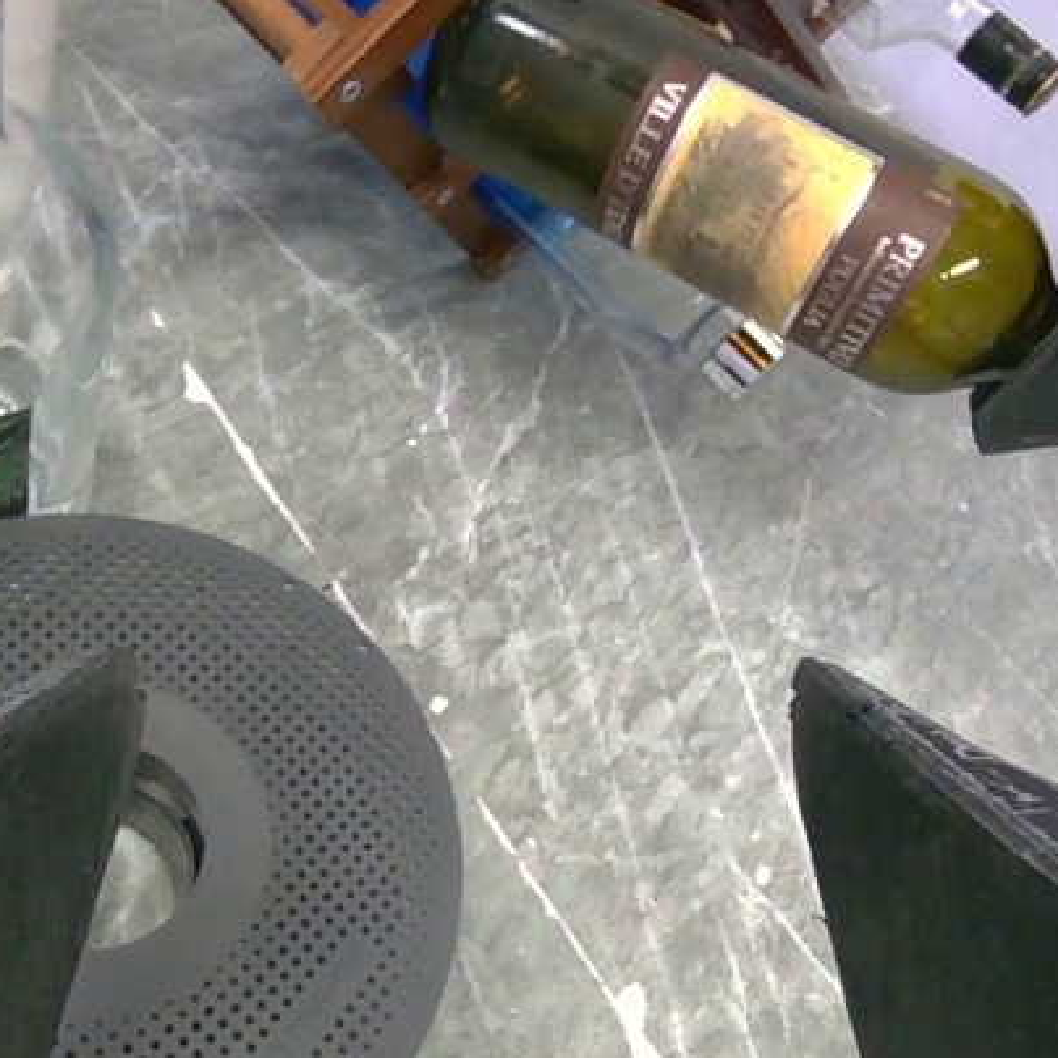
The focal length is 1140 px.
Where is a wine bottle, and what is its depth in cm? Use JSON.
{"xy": [768, 189], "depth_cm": 33.9}
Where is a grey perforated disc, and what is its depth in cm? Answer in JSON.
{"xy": [244, 1025], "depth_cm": 28.1}
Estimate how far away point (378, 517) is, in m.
0.460
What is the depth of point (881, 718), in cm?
11.6
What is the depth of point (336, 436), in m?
0.475
